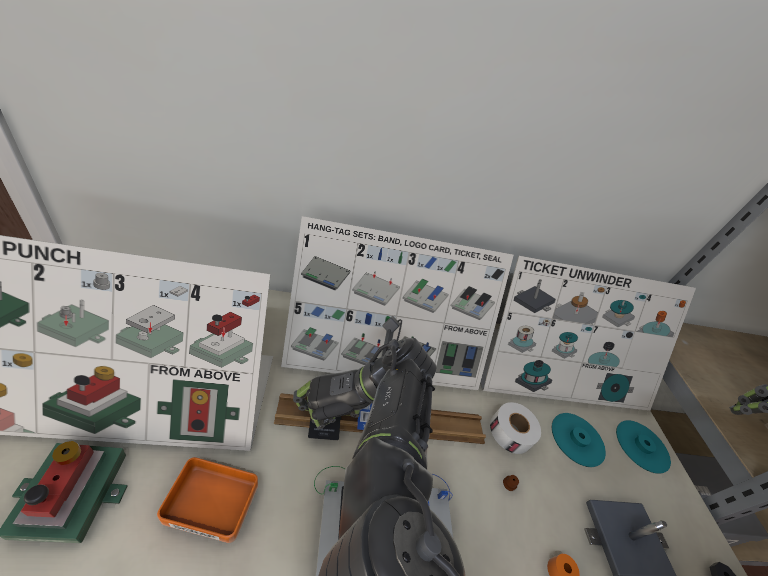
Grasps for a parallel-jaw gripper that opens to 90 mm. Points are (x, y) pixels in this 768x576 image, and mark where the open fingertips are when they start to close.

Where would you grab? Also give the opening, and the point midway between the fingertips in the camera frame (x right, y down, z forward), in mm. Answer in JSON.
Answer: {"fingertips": [[500, 493], [518, 474]], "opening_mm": 58, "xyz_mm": [226, 353, 655]}

